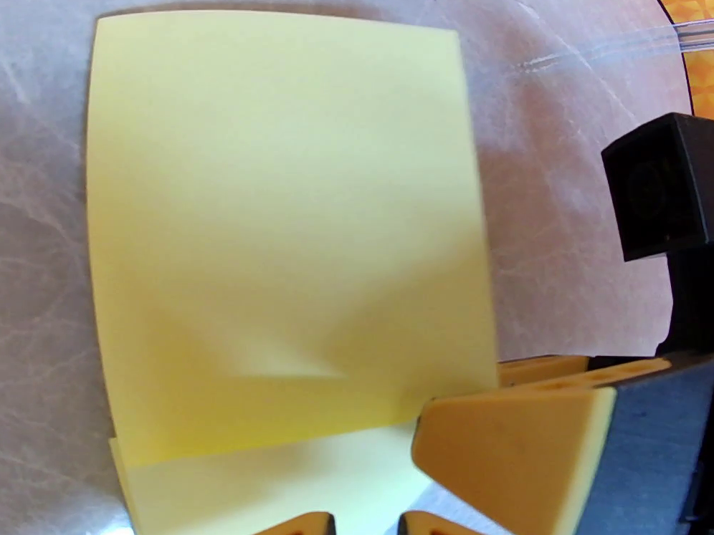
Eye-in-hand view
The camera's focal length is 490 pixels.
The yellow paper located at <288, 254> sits two inches from the gripper's fingertips.
